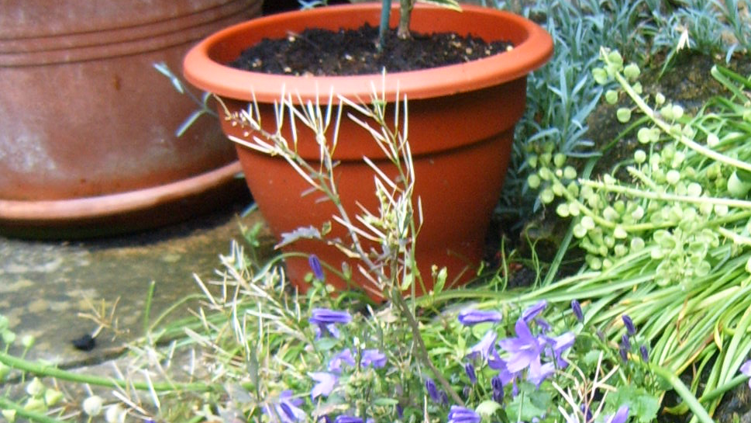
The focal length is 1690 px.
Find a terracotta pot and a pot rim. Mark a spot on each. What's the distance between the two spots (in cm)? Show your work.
Terracotta pot: at (434, 130), depth ≈ 140.2 cm
Pot rim: at (380, 84), depth ≈ 135.3 cm
Gap across the image ≈ 5.2 cm
Depth gap = 140.2 − 135.3 = 4.9 cm
Total distance = √(gap across the image² + depth gap²) = √(5.2² + 4.9²) = 7.1 cm
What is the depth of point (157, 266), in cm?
165.0
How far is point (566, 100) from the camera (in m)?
1.511
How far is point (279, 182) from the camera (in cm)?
142.6
